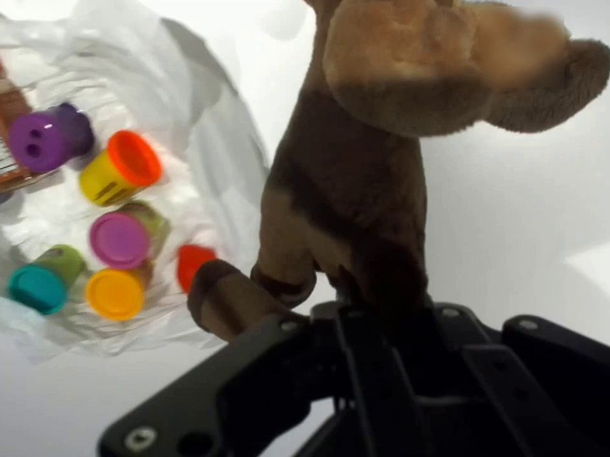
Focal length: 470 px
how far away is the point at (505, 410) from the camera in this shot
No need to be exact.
Roughly 85 mm.
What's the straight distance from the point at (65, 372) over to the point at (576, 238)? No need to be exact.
Roughly 556 mm.
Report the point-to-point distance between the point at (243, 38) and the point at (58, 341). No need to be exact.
Roughly 326 mm.
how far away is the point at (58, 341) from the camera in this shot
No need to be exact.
Roughly 439 mm.
